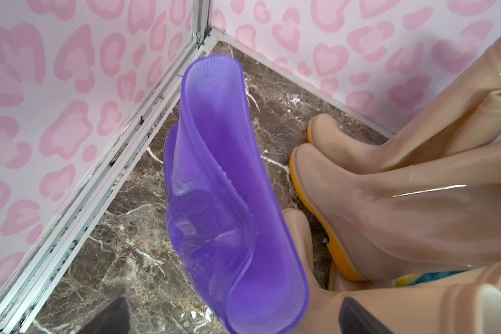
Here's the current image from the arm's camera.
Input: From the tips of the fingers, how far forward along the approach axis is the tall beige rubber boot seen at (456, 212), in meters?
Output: About 0.157 meters.
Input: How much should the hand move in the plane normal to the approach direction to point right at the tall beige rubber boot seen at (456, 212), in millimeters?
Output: Right 270 millimeters, down 57 millimeters.
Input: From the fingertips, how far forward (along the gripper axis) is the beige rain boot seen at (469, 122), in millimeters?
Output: About 178 millimeters.
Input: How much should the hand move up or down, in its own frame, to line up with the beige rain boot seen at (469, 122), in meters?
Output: Up 0.039 meters.
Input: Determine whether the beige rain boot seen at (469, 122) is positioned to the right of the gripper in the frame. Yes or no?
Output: Yes.
